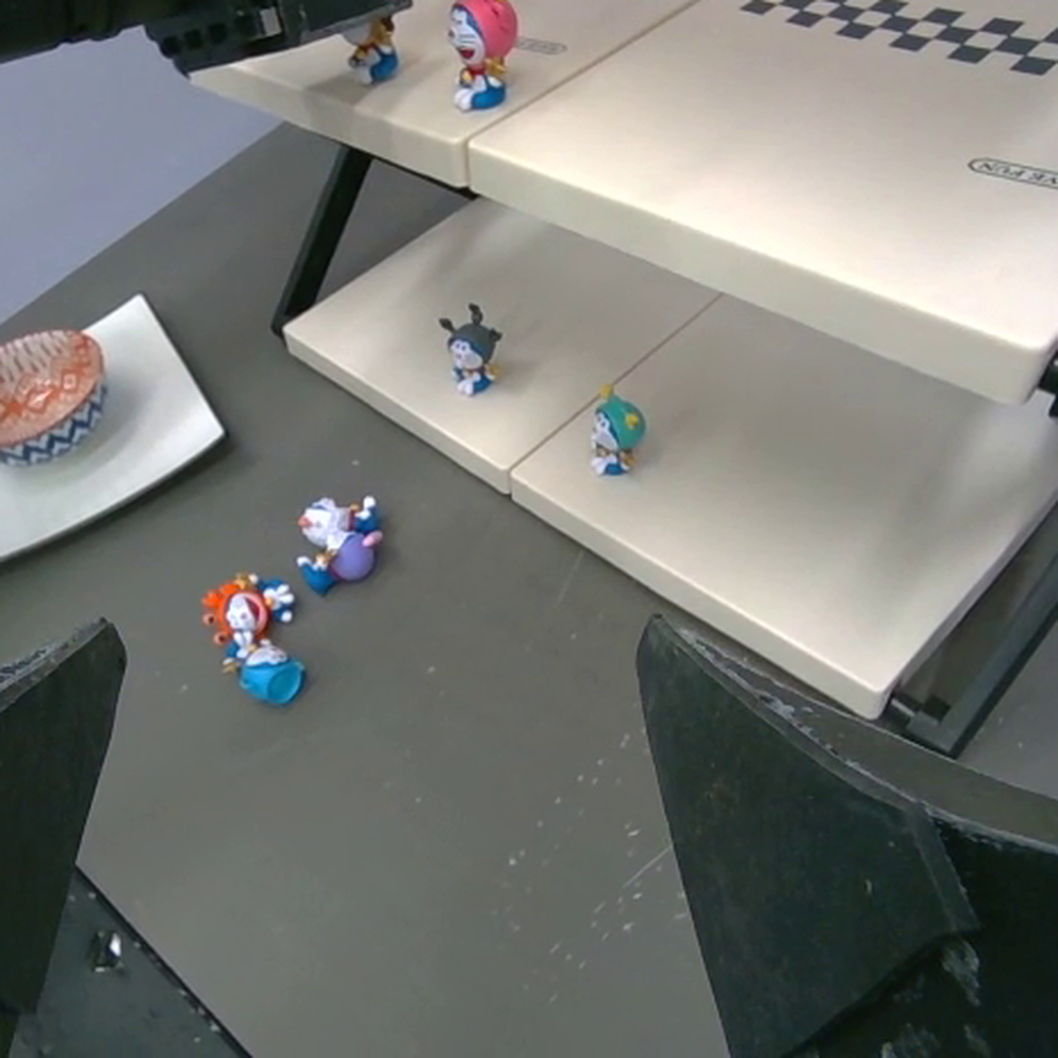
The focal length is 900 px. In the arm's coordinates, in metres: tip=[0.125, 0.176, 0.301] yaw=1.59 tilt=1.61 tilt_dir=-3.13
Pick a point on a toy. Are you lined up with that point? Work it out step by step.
Toy: at (483, 17)
Spot straight below the gripper: (523, 1039)
Offset right in the picture ≈ 0.037 m (as if seen from straight overhead; perspective puts the point's pixel left of the landing spot)
Offset up in the picture ≈ 0.305 m
Picture right, in the arm's axes = (cos(yaw), sin(yaw)) = (cos(1.59), sin(1.59)) = (-0.019, 1.000)
Picture up, in the arm's axes = (-sin(yaw), cos(yaw)) = (-1.000, -0.019)
Move = offset right * picture right + offset up * picture up = 0.037 * (-0.019, 1.000) + 0.305 * (-1.000, -0.019) = (-0.306, 0.031) m
New position = tip + move = (0.125, 0.176) + (-0.306, 0.031) = (-0.181, 0.207) m
Distance to move = sqrt((-0.306)^2 + 0.031^2) = 0.308 m
Lined up (within 0.02 m)? 0.308 >= 0.02, so no
